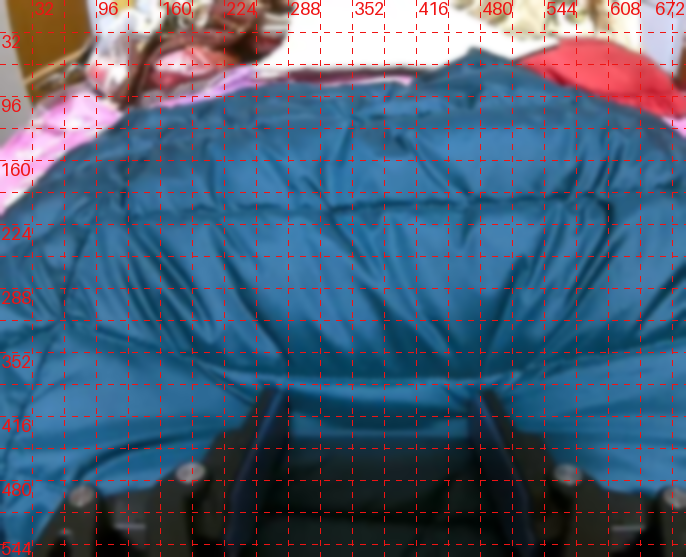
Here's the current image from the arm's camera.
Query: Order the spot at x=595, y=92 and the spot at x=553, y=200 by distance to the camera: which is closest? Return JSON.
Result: {"estimate": "spot at x=553, y=200"}
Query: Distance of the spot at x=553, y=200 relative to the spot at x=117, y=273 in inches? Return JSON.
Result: {"estimate_in": 6.3}
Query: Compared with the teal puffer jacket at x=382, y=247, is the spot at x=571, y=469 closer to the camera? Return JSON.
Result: {"estimate": true}
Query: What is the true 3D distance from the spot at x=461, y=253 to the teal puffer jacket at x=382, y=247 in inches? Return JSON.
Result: {"estimate_in": 1.0}
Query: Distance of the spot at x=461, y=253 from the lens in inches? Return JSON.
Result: {"estimate_in": 4.5}
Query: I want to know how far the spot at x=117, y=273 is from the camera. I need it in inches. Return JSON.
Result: {"estimate_in": 5.0}
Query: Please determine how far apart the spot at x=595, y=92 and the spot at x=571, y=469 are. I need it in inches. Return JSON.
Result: {"estimate_in": 20.2}
